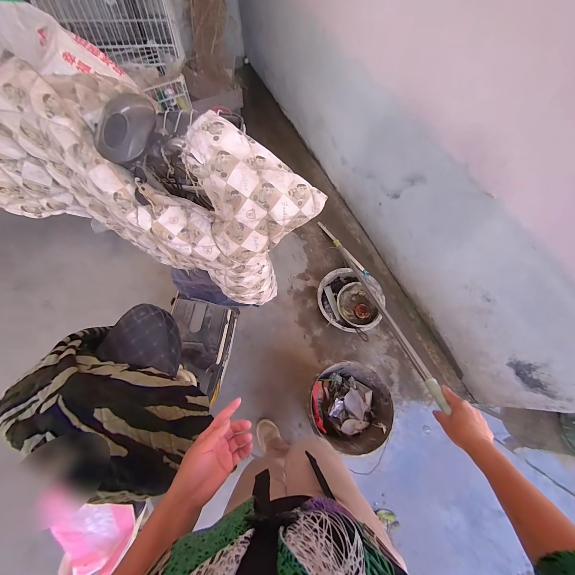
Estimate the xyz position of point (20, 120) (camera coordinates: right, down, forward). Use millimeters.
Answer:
(-509, -319, 475)

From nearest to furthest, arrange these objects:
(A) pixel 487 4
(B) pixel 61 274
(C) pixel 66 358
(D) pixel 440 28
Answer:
(C) pixel 66 358 < (A) pixel 487 4 < (D) pixel 440 28 < (B) pixel 61 274

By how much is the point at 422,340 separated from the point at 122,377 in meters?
1.372

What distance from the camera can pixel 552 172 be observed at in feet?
2.211

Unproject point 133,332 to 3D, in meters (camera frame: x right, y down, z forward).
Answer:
(-0.386, 0.112, 0.625)

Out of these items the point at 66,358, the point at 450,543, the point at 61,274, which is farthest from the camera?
the point at 61,274

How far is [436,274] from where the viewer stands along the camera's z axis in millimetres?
1158

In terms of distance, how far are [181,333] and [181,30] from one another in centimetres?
183.0

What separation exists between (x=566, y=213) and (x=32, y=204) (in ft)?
4.634

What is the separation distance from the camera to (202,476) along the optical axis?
1.159 ft

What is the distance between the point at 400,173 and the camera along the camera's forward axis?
3.637 feet

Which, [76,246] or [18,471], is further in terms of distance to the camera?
[76,246]

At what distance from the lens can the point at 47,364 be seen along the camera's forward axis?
19.28 inches

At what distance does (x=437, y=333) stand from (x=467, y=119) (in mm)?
937

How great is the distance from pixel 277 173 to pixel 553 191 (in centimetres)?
77.1

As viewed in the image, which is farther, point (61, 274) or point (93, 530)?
point (61, 274)

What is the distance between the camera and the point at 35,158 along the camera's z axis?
56.3 centimetres

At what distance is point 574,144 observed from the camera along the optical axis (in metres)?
0.630

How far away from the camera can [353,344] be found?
53.15 inches

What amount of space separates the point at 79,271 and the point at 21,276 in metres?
0.267

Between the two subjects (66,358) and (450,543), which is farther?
(450,543)

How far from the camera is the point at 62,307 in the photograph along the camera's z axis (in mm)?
1359

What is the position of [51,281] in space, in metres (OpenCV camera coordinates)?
(-1.288, -0.034, 1.357)
